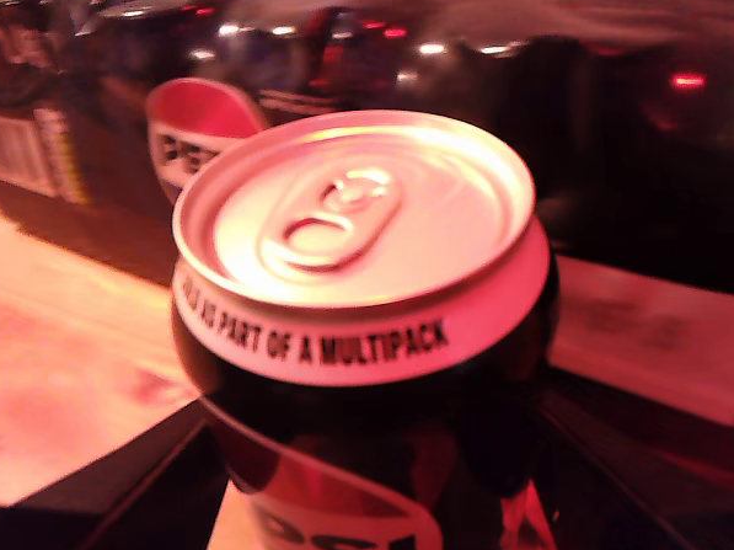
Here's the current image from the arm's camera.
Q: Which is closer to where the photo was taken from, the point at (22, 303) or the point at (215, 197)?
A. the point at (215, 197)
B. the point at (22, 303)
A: A.
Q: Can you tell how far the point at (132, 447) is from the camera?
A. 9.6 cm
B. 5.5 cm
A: A.
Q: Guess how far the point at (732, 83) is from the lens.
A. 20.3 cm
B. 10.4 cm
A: B.
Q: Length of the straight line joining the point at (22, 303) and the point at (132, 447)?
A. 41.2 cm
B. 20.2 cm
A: B.
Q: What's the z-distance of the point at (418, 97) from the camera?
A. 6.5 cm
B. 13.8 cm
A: B.
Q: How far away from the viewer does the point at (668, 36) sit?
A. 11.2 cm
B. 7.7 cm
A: A.
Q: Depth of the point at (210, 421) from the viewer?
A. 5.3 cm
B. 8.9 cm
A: B.
